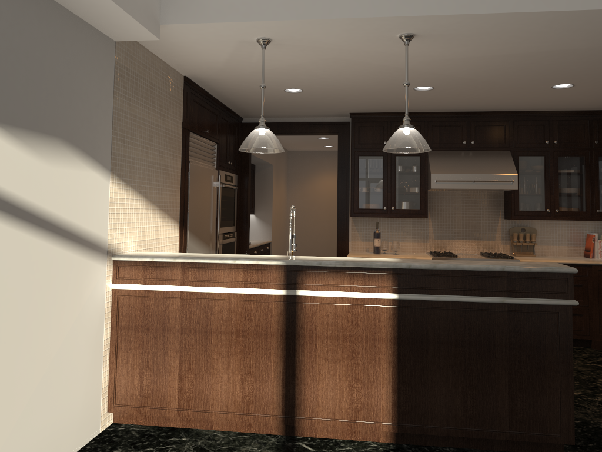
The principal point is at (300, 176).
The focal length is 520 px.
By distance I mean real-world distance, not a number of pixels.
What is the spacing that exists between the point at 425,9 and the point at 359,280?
170 centimetres

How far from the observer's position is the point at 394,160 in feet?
20.2

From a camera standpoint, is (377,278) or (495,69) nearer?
(377,278)

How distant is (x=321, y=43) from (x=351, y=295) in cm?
176

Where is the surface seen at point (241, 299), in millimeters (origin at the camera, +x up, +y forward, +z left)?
(-771, 3256, 374)

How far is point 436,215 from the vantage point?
6.35m

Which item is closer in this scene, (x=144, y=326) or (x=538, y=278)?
(x=538, y=278)

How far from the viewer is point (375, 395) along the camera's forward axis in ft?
10.2

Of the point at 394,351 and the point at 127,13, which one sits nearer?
the point at 127,13

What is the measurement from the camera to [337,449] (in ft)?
10.0

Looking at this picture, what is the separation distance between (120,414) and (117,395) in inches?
6.4

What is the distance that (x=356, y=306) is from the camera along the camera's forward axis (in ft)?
10.4

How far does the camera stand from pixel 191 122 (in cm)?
485

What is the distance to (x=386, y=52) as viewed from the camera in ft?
12.8

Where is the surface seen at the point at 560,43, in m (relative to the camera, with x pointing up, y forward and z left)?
(0.93, 3.62, -1.81)

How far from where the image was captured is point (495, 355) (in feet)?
9.99

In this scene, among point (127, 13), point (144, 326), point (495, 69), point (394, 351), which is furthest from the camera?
point (495, 69)

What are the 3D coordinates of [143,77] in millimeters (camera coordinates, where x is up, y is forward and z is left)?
(731, 3816, 1161)

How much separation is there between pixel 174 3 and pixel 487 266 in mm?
2552

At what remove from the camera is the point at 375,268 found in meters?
3.16

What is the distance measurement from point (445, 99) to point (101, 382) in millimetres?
4101

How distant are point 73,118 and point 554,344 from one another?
304 centimetres

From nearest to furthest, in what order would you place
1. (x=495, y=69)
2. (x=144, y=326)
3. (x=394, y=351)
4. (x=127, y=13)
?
1. (x=127, y=13)
2. (x=394, y=351)
3. (x=144, y=326)
4. (x=495, y=69)
